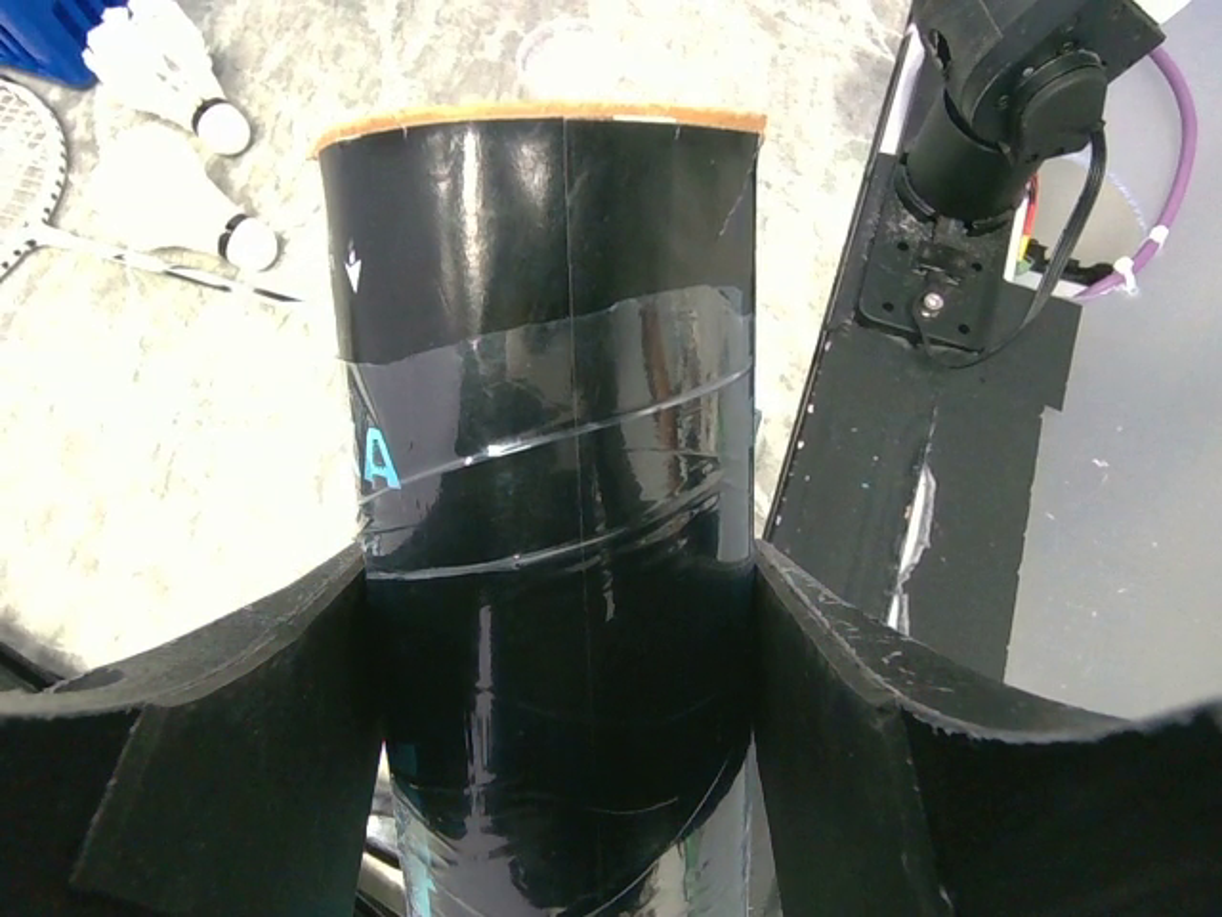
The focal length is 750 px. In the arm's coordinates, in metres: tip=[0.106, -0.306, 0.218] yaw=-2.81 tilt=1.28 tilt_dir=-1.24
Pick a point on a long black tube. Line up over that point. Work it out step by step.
Long black tube: at (554, 440)
Where the gripper would land: (578, 552)
Offset right in the image ≈ -0.001 m
Offset up in the image ≈ -0.003 m
Image right, in the arm's axes = (cos(yaw), sin(yaw)) = (cos(-2.81), sin(-2.81)) = (-0.946, -0.326)
Image up, in the arm's axes = (-sin(yaw), cos(yaw)) = (0.326, -0.946)
Move = offset right · image right + offset up · image up = -0.001 · (-0.946, -0.326) + (-0.003) · (0.326, -0.946) = (0.000, 0.003) m
Goal = tip + move = (0.106, -0.306) + (0.000, 0.003) = (0.106, -0.303) m
Length of the move = √(0.000² + 0.003²) = 0.003 m
Already lined up (within 0.02 m)? 0.003 < 0.02, so yes
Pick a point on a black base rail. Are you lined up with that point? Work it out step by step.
Black base rail: at (917, 497)
Where the gripper would land: (578, 552)
Offset right in the image ≈ 0.152 m
Offset up in the image ≈ 0.085 m
Image right, in the arm's axes = (cos(yaw), sin(yaw)) = (cos(-2.81), sin(-2.81)) = (-0.946, -0.326)
Image up, in the arm's axes = (-sin(yaw), cos(yaw)) = (0.326, -0.946)
Move = offset right · image right + offset up · image up = 0.152 · (-0.946, -0.326) + 0.085 · (0.326, -0.946) = (-0.116, -0.130) m
Goal = tip + move = (0.106, -0.306) + (-0.116, -0.130) = (-0.010, -0.436) m
Length of the move = √((-0.116)² + (-0.130)²) = 0.174 m
Lined up (within 0.02 m)? 0.174 ≥ 0.02, so no
